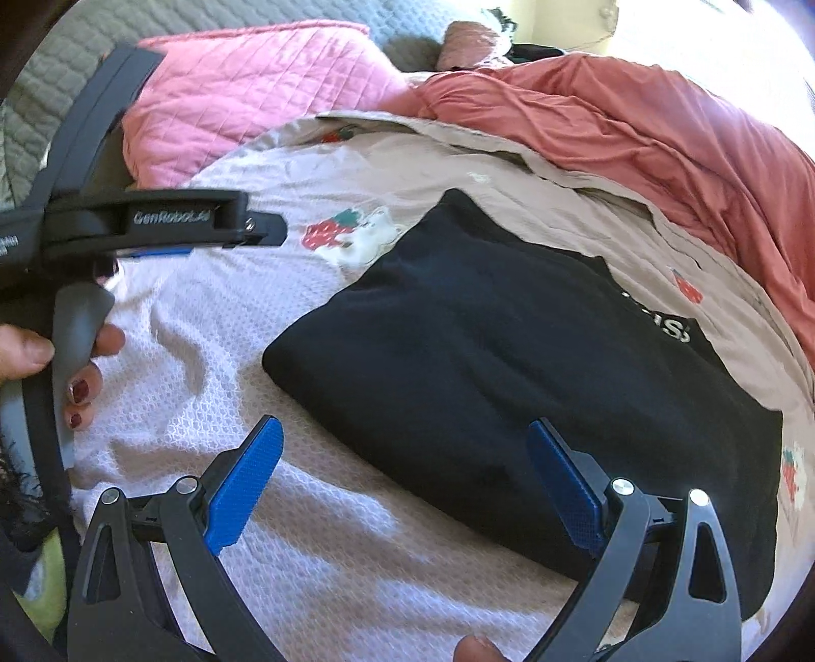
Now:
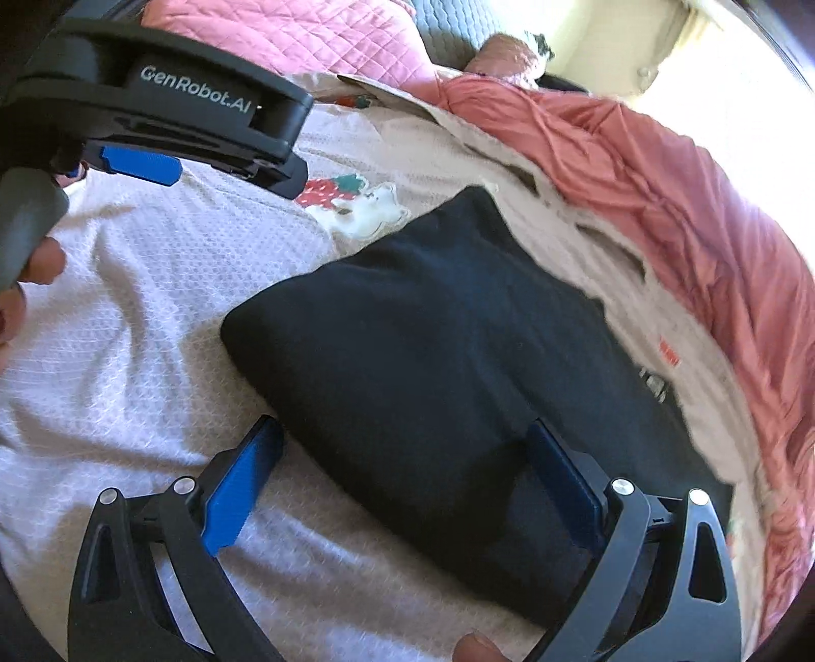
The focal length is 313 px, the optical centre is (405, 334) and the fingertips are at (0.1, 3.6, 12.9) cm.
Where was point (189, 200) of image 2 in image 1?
[218, 268]
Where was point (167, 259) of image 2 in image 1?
[212, 320]
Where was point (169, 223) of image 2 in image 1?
[206, 292]
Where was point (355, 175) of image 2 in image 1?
[350, 209]
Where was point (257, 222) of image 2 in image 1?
[276, 273]
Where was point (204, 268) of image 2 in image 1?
[242, 321]
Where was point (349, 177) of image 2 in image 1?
[345, 213]
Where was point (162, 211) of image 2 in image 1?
[198, 283]
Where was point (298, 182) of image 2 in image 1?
[275, 237]
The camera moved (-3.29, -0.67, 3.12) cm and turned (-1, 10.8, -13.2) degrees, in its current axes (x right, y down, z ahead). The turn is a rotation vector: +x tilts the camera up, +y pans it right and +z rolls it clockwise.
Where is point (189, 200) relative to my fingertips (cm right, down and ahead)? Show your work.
Match in image 1: (218, 268)
Lens distortion: too large to triangulate
Estimated depth ≈ 15.7 cm
Right of the camera ≈ -14.3 cm
Down from the camera ≈ -8.9 cm
From the fingertips = (right, down, depth) - fingertips = (-14.3, -8.9, 15.7) - (0.1, 3.6, 12.9) = (-14.4, -12.5, 2.8) cm
Between the fingers? no
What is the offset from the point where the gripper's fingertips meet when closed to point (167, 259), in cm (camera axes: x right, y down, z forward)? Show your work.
Match in image 1: (212, 320)
Lens distortion: too large to triangulate
Estimated depth ≈ 12.2 cm
Right of the camera ≈ -12.1 cm
Down from the camera ≈ -3.8 cm
From the fingertips = (right, down, depth) - fingertips = (-12.1, -3.8, 12.2) - (0.1, 3.6, 12.9) = (-12.2, -7.4, -0.7) cm
Between the fingers? no
